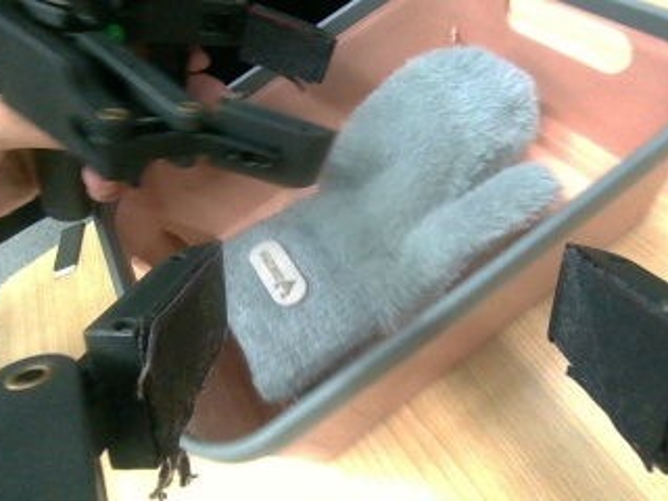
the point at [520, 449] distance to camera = 202 mm.
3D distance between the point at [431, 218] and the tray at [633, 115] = 122 mm.
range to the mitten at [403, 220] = 215 mm.
